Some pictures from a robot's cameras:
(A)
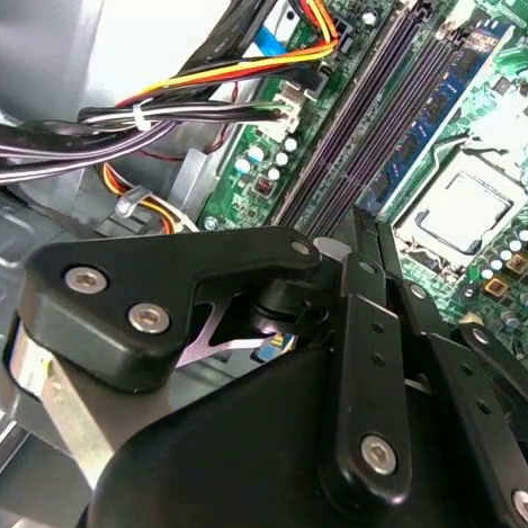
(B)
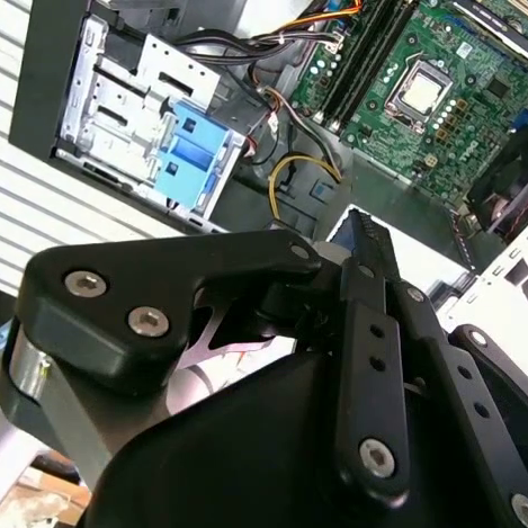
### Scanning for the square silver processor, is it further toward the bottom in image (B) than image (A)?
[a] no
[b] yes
a

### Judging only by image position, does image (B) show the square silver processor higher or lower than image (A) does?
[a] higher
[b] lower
a

